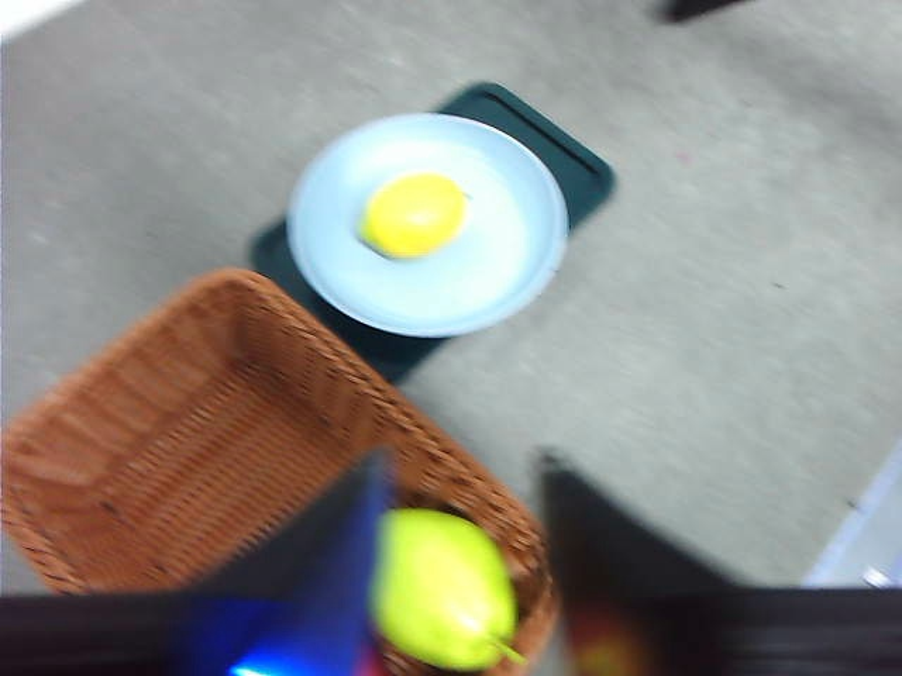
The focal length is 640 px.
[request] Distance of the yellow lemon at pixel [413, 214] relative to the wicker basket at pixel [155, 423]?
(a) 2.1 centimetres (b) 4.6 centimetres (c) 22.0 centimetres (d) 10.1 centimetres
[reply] (c) 22.0 centimetres
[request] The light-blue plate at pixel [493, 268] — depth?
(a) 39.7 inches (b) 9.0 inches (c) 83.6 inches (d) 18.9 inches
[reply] (d) 18.9 inches
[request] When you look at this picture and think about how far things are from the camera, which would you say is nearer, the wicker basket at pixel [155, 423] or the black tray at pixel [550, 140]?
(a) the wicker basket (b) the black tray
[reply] (a) the wicker basket
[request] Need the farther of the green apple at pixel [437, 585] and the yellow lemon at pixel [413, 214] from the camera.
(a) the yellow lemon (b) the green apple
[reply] (a) the yellow lemon
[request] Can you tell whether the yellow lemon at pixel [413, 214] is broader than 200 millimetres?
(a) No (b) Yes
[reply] (a) No
